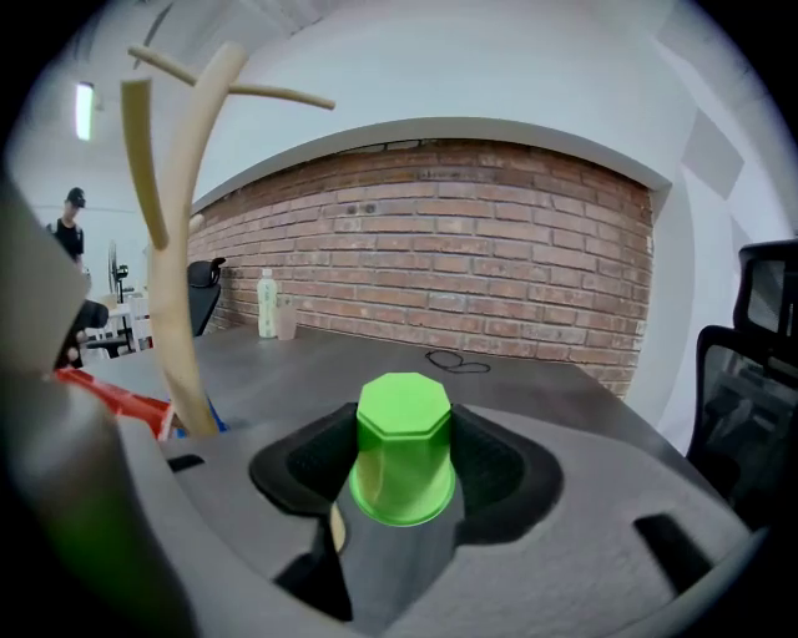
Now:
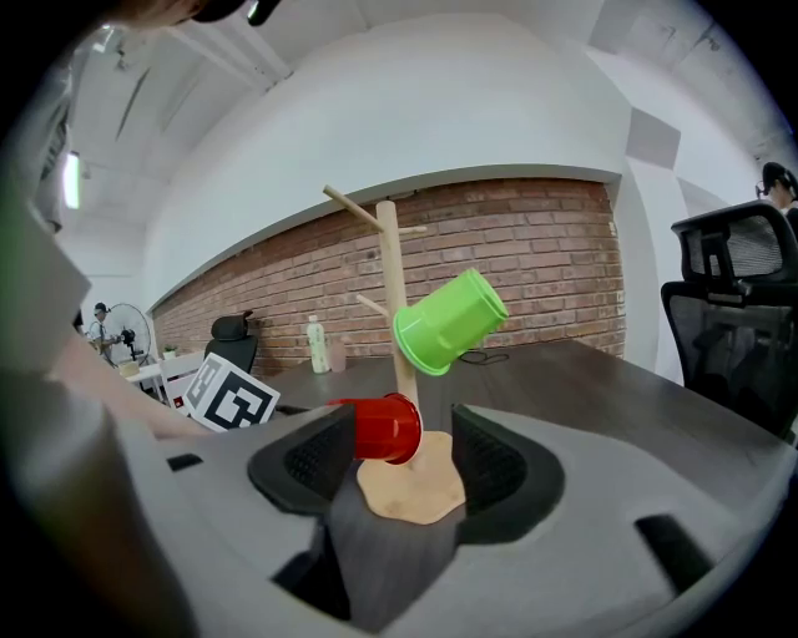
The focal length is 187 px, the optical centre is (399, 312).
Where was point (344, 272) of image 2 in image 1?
[320, 226]
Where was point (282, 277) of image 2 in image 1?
[259, 225]
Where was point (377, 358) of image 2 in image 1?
[335, 333]
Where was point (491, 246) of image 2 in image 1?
[501, 223]
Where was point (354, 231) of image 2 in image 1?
[340, 180]
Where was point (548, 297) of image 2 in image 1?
[558, 305]
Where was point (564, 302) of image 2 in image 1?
[576, 316]
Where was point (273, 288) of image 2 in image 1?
[249, 237]
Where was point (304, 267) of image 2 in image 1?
[281, 216]
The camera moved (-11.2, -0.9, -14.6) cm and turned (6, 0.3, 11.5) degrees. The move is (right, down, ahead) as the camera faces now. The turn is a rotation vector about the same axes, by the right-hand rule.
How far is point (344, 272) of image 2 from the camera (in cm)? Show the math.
Match in image 1: (320, 226)
Lens distortion: too large to triangulate
Depth: about 82.4 cm
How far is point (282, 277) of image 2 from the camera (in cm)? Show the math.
Match in image 1: (259, 225)
Lens distortion: too large to triangulate
Depth: about 91.6 cm
